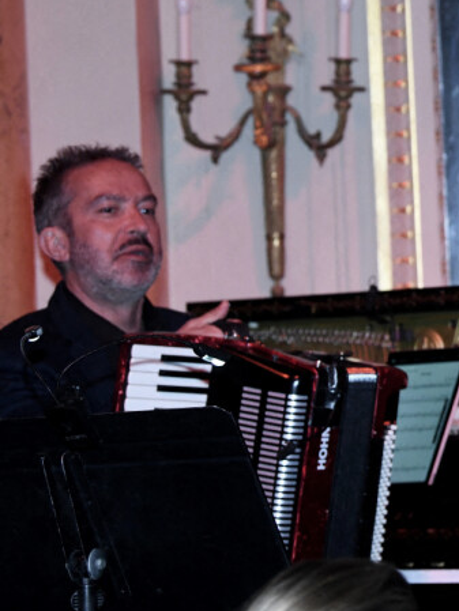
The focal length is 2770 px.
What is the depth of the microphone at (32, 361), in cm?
493.0
